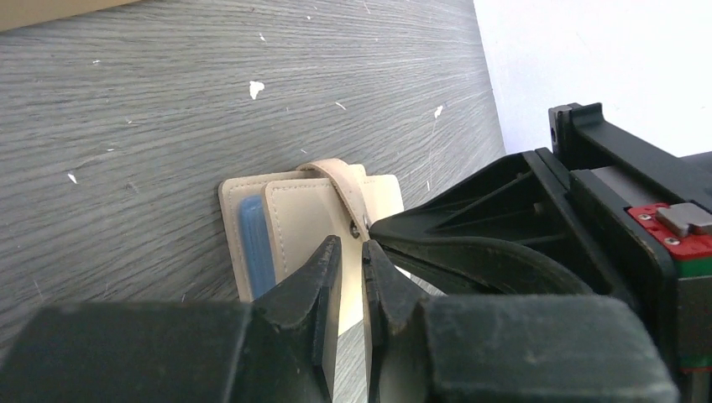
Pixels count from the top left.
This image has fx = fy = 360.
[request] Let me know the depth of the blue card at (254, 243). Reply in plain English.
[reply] By my estimate, the blue card at (254, 243) is 13.7 centimetres from the camera.
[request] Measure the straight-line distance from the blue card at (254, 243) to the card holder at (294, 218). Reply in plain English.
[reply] As the crow flies, the blue card at (254, 243) to the card holder at (294, 218) is 1.8 centimetres.
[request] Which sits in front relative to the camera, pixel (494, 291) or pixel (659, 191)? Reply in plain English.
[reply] Of pixel (494, 291) and pixel (659, 191), the one in front from the camera's view is pixel (659, 191).
